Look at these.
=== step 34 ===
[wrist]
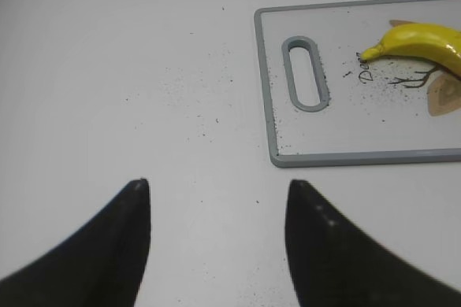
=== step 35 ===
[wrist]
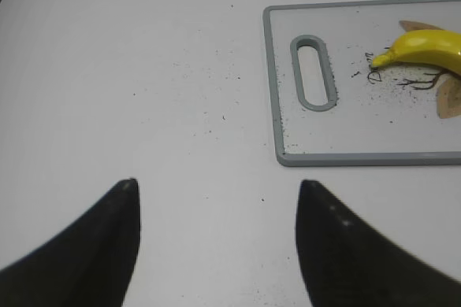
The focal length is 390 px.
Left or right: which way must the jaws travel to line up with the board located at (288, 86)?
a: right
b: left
a
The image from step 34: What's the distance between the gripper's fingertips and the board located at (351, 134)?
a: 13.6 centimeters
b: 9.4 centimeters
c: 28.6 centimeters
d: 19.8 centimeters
c
